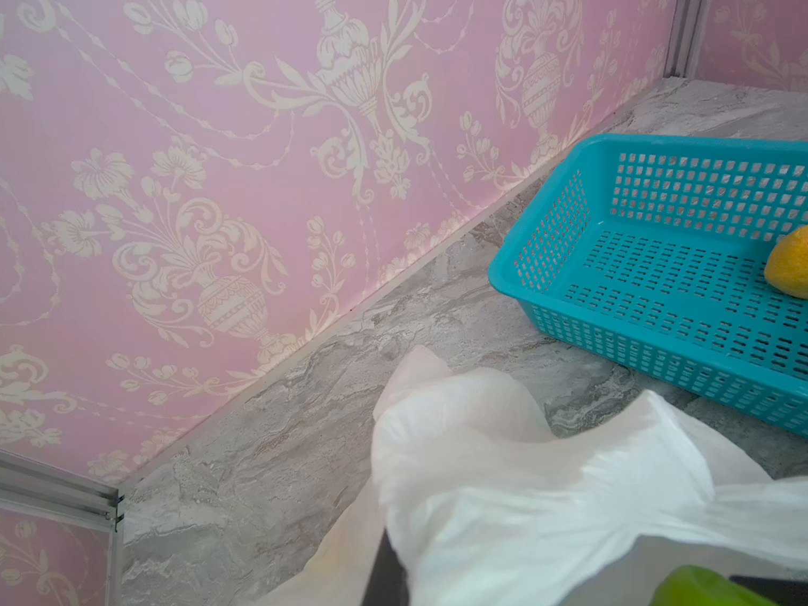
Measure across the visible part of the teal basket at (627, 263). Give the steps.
Physical size ≈ 27.2 cm
Edges: (707, 397), (718, 139)
Apparent size = √((718 − 707)² + (397 − 139)²) = 258 px
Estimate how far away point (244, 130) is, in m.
0.400
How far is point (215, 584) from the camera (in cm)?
39.3
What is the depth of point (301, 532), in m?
0.396
